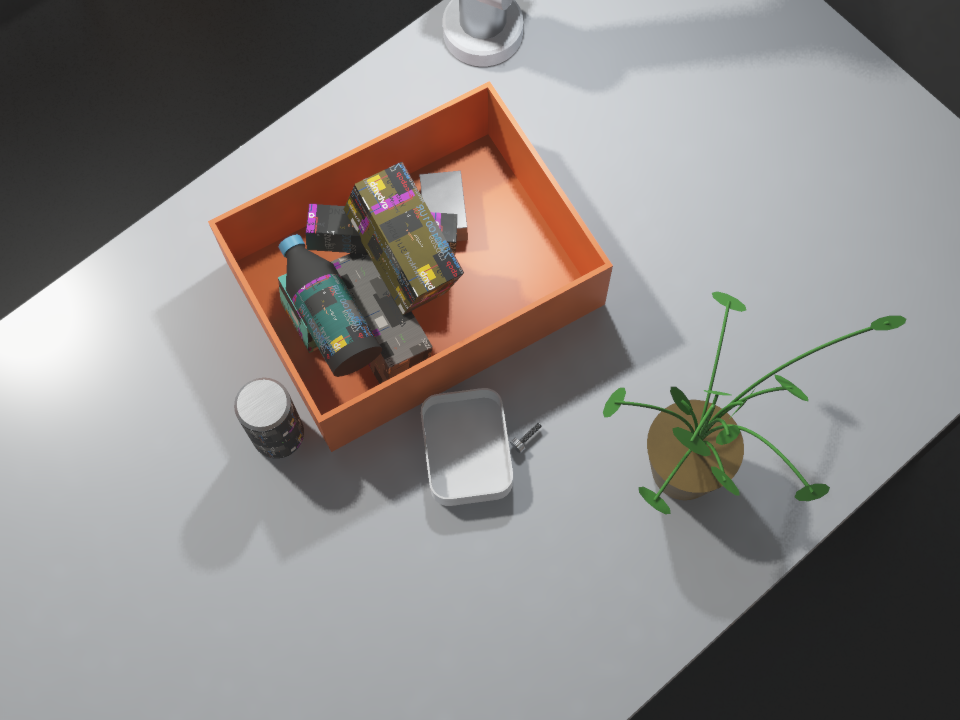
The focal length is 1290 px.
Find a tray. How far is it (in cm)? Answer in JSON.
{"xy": [466, 447], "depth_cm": 160.5}
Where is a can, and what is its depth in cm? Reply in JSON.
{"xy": [269, 417], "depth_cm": 149.7}
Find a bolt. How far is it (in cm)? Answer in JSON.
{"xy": [525, 438], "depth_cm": 159.8}
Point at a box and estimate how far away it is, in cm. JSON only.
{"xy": [446, 197], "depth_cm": 168.4}
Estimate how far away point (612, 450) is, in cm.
160.4
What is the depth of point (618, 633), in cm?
152.6
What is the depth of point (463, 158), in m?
1.75
